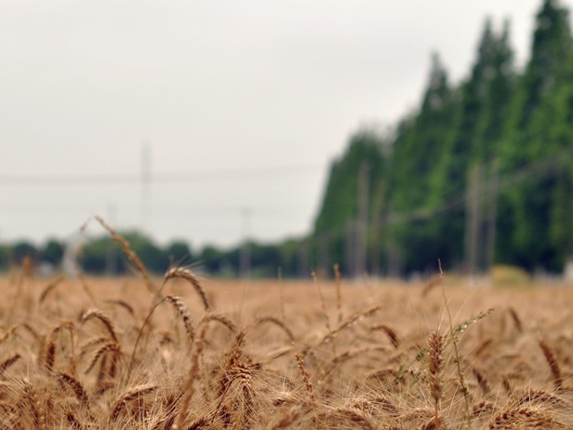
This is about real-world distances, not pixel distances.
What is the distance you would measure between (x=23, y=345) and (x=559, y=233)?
119 feet

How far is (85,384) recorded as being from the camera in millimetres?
1800

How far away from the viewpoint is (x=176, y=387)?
1.60 metres

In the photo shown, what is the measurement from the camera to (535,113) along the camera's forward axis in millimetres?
41282

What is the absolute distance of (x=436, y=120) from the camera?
181 feet

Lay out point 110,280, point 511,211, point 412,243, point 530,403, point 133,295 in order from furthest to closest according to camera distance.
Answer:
point 412,243
point 511,211
point 110,280
point 133,295
point 530,403

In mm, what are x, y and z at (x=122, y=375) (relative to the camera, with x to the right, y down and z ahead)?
(-393, 384, 1918)

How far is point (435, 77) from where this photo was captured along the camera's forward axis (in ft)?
184

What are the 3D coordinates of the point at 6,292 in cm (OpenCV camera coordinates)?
(-176, 49, 499)

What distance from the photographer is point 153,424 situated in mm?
1464

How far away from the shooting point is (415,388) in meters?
1.91

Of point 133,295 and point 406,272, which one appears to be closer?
point 133,295

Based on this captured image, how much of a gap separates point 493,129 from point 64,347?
4568cm

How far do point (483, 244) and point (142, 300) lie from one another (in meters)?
43.5

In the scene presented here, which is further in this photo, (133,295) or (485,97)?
(485,97)

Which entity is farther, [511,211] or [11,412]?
[511,211]

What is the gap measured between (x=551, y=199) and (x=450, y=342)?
38884mm

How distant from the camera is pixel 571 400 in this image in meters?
2.03

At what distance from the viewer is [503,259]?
4327cm

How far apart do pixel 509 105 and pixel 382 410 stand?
46533 millimetres

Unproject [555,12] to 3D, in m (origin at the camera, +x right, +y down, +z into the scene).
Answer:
(12.91, -9.71, 40.81)

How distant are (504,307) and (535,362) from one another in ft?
3.48

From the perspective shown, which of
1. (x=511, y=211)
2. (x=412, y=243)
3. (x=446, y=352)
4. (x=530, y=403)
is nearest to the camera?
(x=530, y=403)
